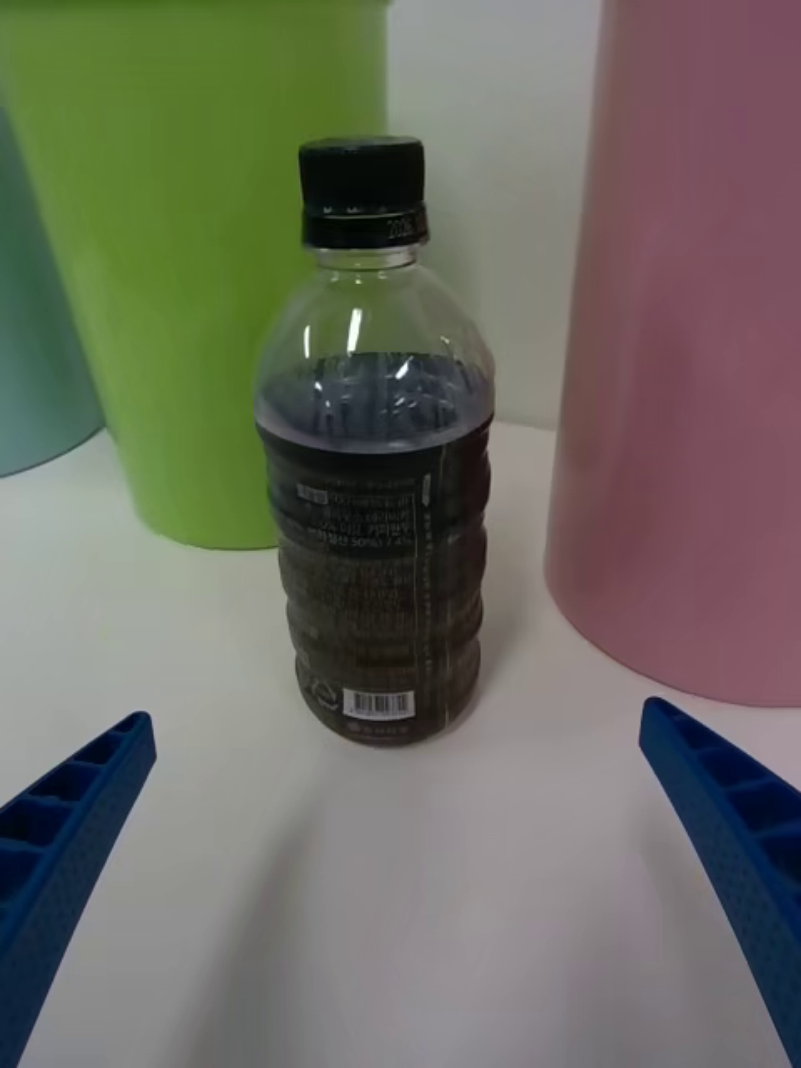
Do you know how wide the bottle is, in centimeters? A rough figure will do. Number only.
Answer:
6
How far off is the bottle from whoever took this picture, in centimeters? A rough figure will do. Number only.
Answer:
16
